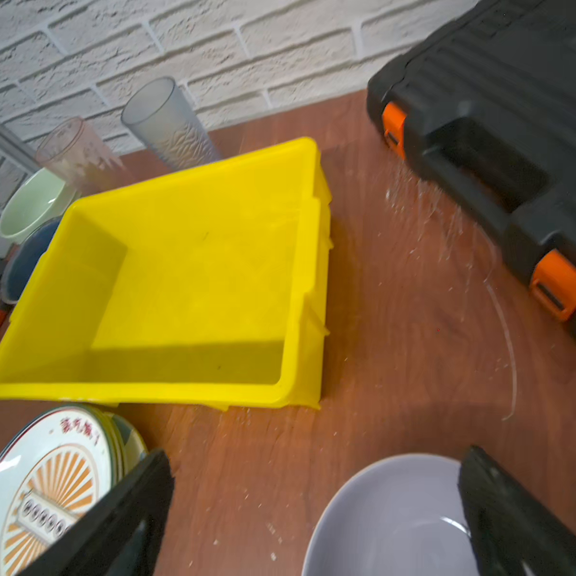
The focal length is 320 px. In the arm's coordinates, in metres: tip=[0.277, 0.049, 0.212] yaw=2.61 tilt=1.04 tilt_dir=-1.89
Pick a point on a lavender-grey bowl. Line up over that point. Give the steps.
Lavender-grey bowl: at (395, 519)
Spot straight below the gripper: (386, 476)
Error right in the image ≈ -0.002 m
Error up in the image ≈ -0.026 m
Image right, in the arm's axes = (cos(yaw), sin(yaw)) = (cos(2.61), sin(2.61)) = (-0.862, 0.507)
Image up, in the arm's axes = (-sin(yaw), cos(yaw)) = (-0.507, -0.862)
Move = error right * image right + error up * image up = -0.002 * (-0.862, 0.507) + (-0.026) * (-0.507, -0.862) = (0.015, 0.021) m
Goal = tip + move = (0.277, 0.049) + (0.015, 0.021) = (0.292, 0.070) m
Length of the move = sqrt(0.015^2 + 0.021^2) = 0.026 m
Already lined up (within 0.02 m)? 0.026 >= 0.02, so no
